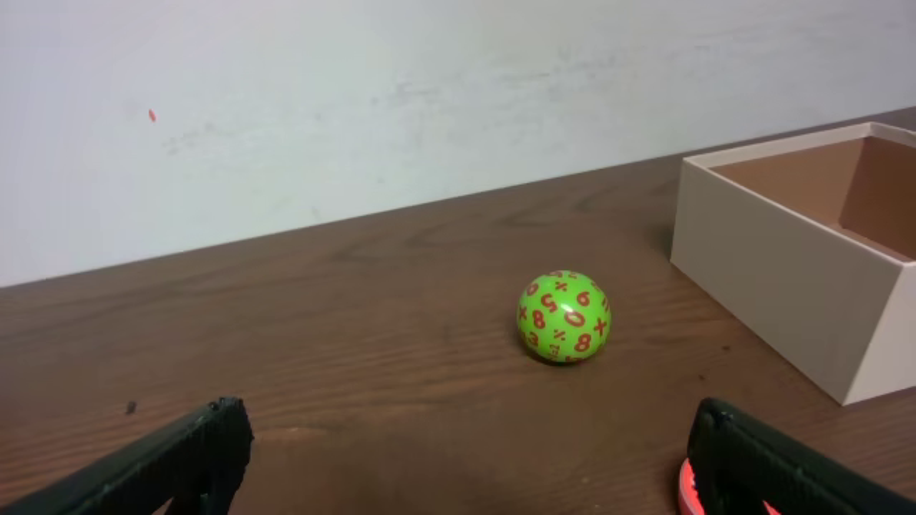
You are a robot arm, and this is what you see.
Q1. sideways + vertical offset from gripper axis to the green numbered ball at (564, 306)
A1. right by 6.9 centimeters, then down by 9.3 centimeters

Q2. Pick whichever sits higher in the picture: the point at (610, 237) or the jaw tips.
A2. the point at (610, 237)

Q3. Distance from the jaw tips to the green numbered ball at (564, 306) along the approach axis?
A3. 19.3 centimeters

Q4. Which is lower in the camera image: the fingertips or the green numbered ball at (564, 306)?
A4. the fingertips

